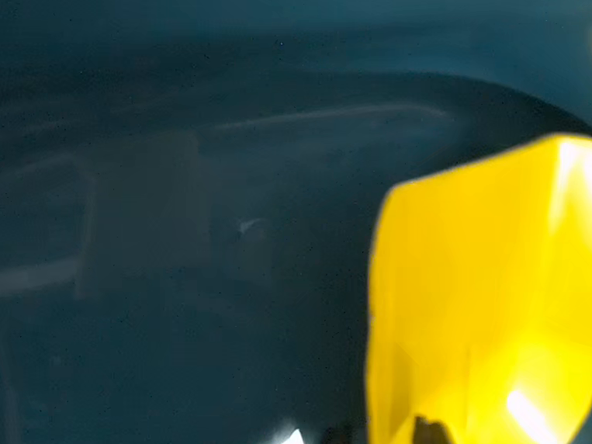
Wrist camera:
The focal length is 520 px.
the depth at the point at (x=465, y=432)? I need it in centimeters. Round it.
11 cm
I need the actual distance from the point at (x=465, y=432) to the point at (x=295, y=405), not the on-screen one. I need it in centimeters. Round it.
3 cm
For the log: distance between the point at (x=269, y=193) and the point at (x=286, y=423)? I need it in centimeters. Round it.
4 cm
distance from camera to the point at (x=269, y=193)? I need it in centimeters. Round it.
10 cm
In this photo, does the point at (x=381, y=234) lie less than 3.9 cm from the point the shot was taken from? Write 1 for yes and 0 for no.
0
